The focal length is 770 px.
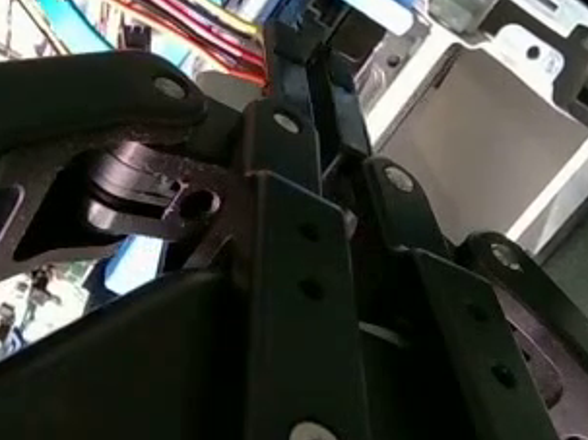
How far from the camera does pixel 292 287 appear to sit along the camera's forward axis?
8.4 centimetres

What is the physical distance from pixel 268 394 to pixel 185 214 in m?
0.051

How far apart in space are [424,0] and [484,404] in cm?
10.8

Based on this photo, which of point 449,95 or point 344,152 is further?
point 449,95

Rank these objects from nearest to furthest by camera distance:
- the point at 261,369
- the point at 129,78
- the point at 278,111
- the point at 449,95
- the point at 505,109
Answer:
the point at 261,369, the point at 129,78, the point at 278,111, the point at 505,109, the point at 449,95

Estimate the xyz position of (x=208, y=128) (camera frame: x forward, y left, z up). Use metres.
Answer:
(0.118, 0.013, 0.014)

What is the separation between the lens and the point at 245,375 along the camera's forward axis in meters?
0.072

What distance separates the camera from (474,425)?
3.16 inches

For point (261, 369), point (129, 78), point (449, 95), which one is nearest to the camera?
point (261, 369)

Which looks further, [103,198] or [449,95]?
[449,95]

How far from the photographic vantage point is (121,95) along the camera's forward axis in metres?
0.102

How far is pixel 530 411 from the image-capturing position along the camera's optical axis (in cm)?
8.6

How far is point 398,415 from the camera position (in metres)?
0.088

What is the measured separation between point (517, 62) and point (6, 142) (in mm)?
125

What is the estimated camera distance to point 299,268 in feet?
0.288

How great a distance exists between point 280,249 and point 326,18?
9.7 cm

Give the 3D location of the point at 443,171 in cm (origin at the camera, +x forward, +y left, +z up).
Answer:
(27.7, -5.3, 1.8)

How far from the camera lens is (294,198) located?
9.9cm

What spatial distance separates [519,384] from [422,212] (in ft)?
0.137

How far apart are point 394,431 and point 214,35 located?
98mm

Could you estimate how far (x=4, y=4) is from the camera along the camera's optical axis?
30.6 cm

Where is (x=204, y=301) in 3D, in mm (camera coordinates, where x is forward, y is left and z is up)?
(87, 10, -9)

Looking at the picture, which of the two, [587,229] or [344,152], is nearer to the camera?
[344,152]
